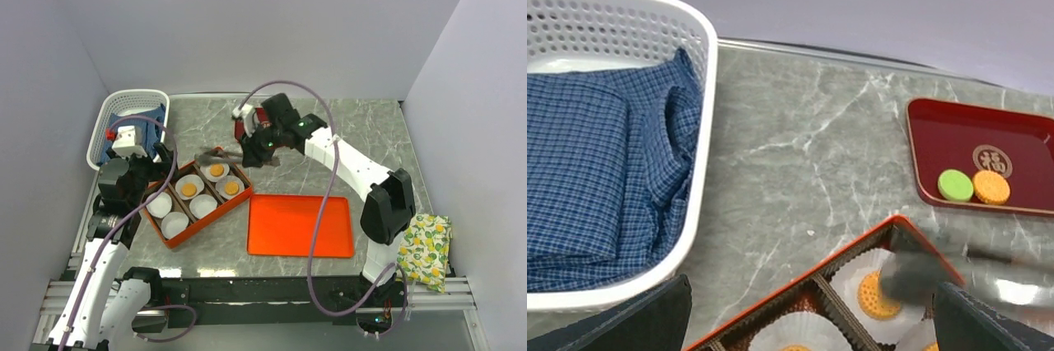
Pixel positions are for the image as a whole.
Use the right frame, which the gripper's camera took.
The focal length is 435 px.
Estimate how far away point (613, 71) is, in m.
0.486
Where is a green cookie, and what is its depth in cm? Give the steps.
Pixel: (954, 185)
Opposite edges: (937, 185), (973, 185)
Size in the image = 973 - 937 = 36 px
True size: about 4.4 cm
Depth = focal length * true size / size in the image = 435 * 4.4 / 36 = 53.2 cm
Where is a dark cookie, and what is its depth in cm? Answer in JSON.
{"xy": [901, 275], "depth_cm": 27.2}
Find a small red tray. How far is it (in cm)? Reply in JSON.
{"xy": [1051, 153], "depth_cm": 59.6}
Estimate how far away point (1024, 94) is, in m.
0.654
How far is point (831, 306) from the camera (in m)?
0.382
